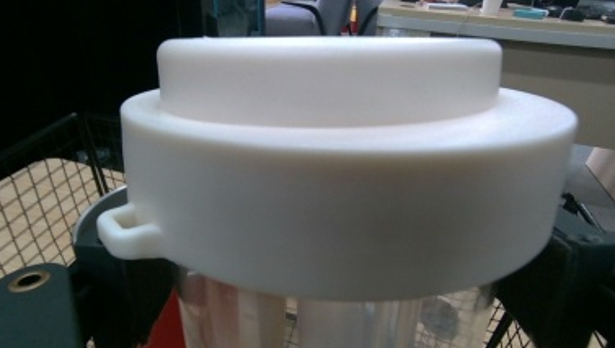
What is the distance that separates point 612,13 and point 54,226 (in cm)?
181.2

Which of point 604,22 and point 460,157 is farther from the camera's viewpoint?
point 604,22

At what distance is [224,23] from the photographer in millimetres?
1393

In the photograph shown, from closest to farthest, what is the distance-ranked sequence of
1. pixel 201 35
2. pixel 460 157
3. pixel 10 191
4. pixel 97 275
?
pixel 460 157, pixel 97 275, pixel 10 191, pixel 201 35

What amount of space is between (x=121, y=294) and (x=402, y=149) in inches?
2.31

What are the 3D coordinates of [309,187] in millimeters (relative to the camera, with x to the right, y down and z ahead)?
(0, 2, 45)

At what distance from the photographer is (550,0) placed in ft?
4.87

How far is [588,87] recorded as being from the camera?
1288 millimetres

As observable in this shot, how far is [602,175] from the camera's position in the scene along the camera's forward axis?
1804 millimetres

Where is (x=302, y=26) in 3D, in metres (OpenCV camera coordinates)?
(-0.044, -1.262, 3.025)

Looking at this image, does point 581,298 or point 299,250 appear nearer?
point 299,250

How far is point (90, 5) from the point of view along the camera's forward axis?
1075 millimetres

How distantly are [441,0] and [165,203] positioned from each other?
167.3cm

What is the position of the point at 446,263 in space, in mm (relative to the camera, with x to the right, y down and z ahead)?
(20, 13, 52)

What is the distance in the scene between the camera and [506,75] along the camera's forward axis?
52.22 inches

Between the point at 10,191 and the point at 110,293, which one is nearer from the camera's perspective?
the point at 110,293

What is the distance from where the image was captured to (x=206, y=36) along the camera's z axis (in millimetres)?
1281

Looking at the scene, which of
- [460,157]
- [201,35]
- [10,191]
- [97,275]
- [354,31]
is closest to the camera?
[460,157]

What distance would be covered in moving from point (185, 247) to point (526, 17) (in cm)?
157.6

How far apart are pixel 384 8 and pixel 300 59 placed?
1.46m

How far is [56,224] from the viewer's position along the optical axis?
1.256 feet

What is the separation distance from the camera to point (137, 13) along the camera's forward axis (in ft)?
3.65

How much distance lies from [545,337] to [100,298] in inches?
3.51
